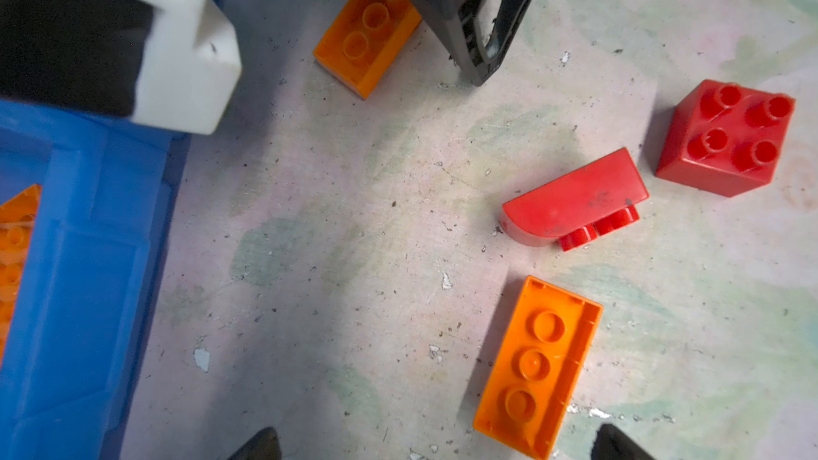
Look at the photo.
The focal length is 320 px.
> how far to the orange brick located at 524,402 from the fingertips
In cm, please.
5.3
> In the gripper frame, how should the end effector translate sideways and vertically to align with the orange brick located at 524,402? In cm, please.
3.6 to the right, then 2.5 down
